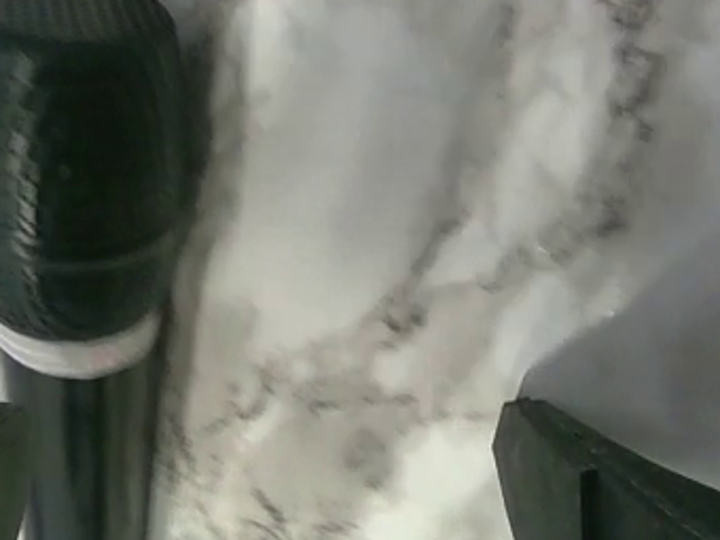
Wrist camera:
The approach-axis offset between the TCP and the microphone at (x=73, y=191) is 2.6 cm.
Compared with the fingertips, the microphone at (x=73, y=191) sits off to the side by 3.2 cm to the left.
